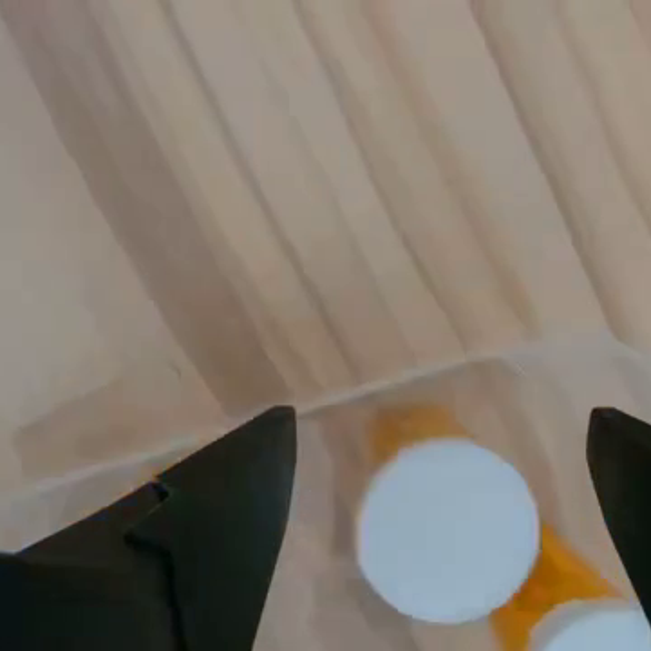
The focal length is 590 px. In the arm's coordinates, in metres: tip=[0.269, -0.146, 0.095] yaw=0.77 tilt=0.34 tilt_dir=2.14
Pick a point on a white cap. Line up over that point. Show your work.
White cap: pixel (447, 516)
Spot straight below the gripper: (404, 372)
Offset right in the image ≈ 0.004 m
Offset up in the image ≈ -0.029 m
Image right, in the arm's axes = (cos(yaw), sin(yaw)) = (cos(0.77), sin(0.77)) = (0.718, 0.696)
Image up, in the arm's axes = (-sin(yaw), cos(yaw)) = (-0.696, 0.718)
Move = offset right * image right + offset up * image up = 0.004 * (0.718, 0.696) + (-0.029) * (-0.696, 0.718) = (0.023, -0.018) m
New position = tip + move = (0.269, -0.146) + (0.023, -0.018) = (0.292, -0.164) m
Length of the move = sqrt(0.023^2 + (-0.018)^2) = 0.029 m
Lined up already (within 0.02 m)? 0.029 >= 0.02, so no
